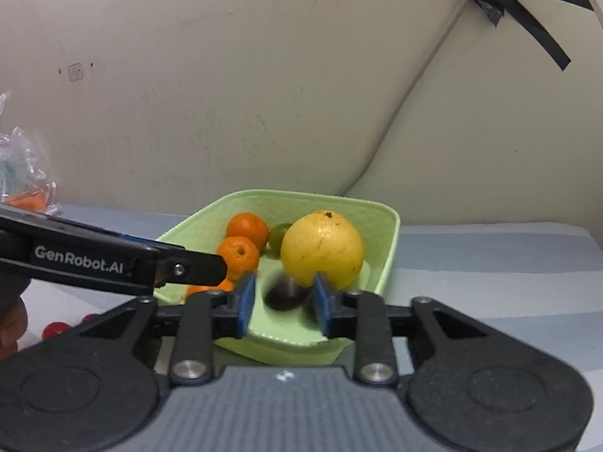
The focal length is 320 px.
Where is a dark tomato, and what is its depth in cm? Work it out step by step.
Location: (286, 293)
Opposite edges: (279, 311), (294, 281)
Size in the image = √((294 − 279)² + (311 − 281)²) = 34 px
True size ≈ 2.6 cm
Distance = focal length × true size / size in the image = 320 × 2.6 / 34 = 24.5 cm
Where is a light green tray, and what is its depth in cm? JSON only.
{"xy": [388, 254], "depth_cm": 21.0}
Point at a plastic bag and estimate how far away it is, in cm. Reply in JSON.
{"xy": [18, 173], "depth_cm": 42.8}
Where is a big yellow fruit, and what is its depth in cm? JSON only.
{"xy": [322, 247], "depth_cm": 22.9}
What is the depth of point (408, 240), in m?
0.314
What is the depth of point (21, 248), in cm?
8.1
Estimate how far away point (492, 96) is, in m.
0.256
